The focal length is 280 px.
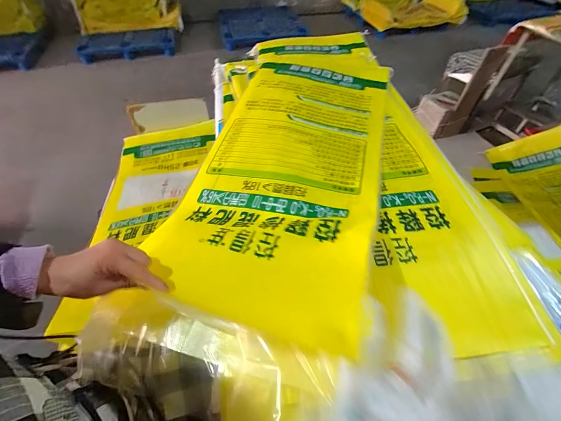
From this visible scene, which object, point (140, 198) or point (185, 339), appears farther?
point (140, 198)

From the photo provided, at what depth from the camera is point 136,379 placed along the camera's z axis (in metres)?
0.412

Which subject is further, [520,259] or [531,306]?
[520,259]

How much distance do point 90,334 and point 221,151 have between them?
0.418 m

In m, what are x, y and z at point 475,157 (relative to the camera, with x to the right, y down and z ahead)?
(1.063, -0.290, 1.503)

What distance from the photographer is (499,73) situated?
1.474 m

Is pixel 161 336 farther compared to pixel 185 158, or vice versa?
pixel 185 158

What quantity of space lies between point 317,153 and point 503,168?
4.654 feet

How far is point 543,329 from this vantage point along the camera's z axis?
15.30 inches

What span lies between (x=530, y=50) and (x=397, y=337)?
2.147 m

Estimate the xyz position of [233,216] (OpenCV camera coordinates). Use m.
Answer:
(-0.088, 0.011, 0.512)

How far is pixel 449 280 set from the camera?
0.423m

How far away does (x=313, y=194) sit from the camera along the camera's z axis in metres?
0.519

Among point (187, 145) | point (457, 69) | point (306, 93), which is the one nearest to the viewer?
point (306, 93)

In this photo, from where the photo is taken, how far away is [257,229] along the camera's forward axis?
0.456 m

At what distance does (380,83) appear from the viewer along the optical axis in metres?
0.798

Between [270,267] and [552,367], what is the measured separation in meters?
0.397

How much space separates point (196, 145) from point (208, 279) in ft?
2.747

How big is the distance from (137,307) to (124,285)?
4.2 centimetres

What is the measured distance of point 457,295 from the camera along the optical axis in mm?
412

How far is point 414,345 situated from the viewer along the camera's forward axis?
0.715 ft

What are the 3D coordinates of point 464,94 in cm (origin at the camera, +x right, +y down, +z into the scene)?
(96.5, -61.1, 144.8)

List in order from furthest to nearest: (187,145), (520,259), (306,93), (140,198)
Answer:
(187,145), (140,198), (306,93), (520,259)
